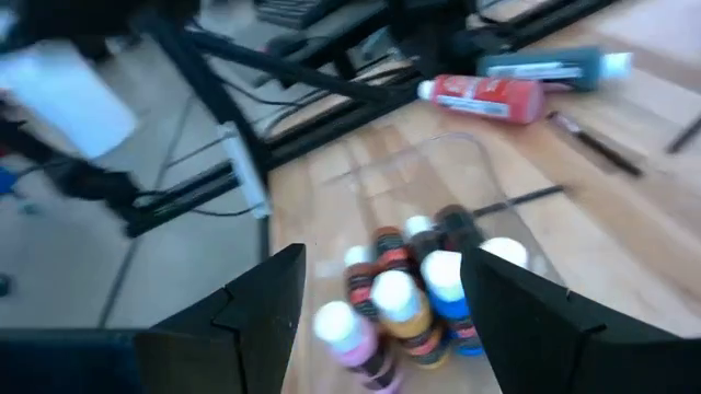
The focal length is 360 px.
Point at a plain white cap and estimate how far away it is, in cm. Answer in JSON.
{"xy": [336, 321], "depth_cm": 22.5}
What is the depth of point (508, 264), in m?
0.090
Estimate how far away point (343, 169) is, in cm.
52.1
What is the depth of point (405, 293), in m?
0.222
